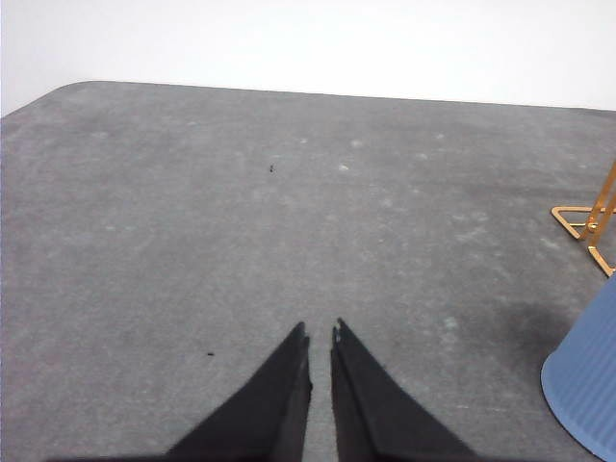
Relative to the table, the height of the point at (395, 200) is 0.0 in.
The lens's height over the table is 8.0 in.
